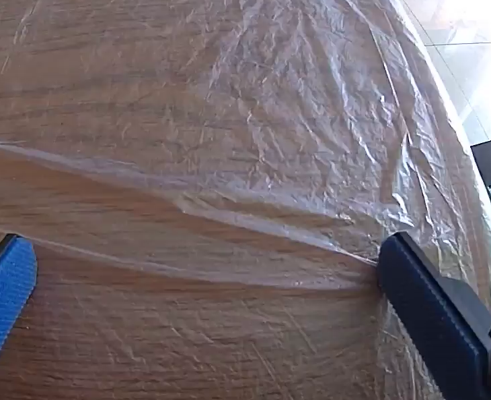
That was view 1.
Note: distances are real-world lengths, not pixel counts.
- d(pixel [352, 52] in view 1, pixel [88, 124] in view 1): 10.5 cm
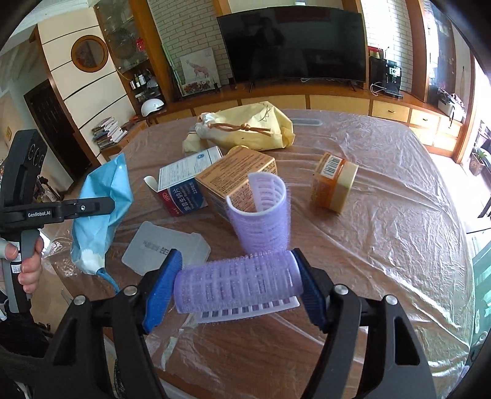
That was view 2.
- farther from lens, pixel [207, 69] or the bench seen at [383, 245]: Pixel [207, 69]
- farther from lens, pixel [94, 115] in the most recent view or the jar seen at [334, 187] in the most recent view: Pixel [94, 115] in the most recent view
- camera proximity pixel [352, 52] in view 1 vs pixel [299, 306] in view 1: Pixel [299, 306] in view 1
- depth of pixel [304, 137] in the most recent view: 26.4 cm
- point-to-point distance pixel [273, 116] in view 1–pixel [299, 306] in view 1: 6.3 cm
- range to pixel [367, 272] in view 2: 12.4 cm
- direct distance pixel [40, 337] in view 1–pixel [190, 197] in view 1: 6.1 cm
